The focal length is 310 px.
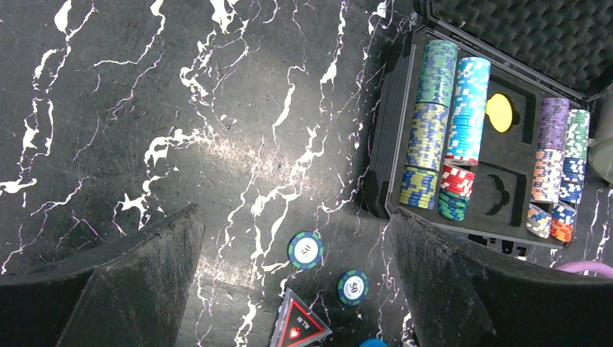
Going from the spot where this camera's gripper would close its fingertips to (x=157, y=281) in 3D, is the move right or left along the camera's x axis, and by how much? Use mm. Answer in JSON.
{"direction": "left", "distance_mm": 44}

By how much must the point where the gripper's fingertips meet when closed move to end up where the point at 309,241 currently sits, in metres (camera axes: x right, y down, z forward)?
(0.012, 0.051, 0.182)

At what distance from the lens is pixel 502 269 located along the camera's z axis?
74mm

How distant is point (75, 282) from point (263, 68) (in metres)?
0.280

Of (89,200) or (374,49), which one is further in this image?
(374,49)

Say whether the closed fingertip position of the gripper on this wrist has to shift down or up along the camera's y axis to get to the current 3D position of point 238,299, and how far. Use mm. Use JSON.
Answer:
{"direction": "down", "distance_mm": 103}

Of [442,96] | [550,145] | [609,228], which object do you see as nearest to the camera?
[442,96]

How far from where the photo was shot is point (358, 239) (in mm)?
358

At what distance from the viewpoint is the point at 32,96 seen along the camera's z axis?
0.789 ft

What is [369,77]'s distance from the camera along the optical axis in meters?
0.361

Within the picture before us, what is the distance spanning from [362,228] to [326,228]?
4.7cm

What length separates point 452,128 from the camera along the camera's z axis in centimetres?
33.8

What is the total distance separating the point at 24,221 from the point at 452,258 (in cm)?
29.9

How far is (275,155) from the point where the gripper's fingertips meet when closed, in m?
0.175

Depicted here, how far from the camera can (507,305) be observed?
6.6cm

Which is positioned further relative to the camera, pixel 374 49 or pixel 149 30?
pixel 374 49

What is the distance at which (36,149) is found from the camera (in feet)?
0.793

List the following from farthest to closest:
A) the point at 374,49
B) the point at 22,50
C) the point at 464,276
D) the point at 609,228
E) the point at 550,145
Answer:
the point at 609,228
the point at 550,145
the point at 374,49
the point at 22,50
the point at 464,276

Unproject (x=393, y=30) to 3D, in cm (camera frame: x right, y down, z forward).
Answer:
(11.2, -17.6, 37.4)

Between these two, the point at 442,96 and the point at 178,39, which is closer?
the point at 178,39

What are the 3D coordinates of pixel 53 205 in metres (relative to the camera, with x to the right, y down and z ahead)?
(-0.198, 0.023, 0.246)

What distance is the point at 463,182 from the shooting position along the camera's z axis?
32.8 cm

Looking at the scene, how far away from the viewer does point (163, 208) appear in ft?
0.911

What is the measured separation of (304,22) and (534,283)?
328mm

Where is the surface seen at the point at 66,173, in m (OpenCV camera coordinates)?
(-0.189, -0.002, 0.249)

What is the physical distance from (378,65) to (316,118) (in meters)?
0.106

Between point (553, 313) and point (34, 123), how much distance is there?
321 millimetres
